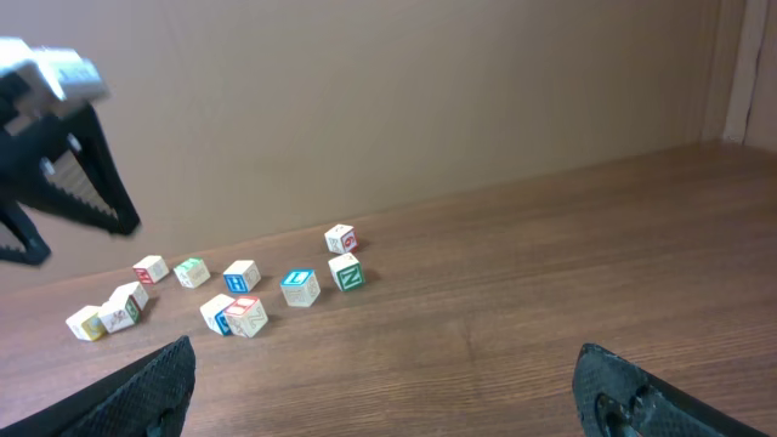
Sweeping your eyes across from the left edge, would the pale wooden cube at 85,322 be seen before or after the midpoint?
Before.
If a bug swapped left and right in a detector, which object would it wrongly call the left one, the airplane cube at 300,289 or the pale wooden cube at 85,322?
The airplane cube.
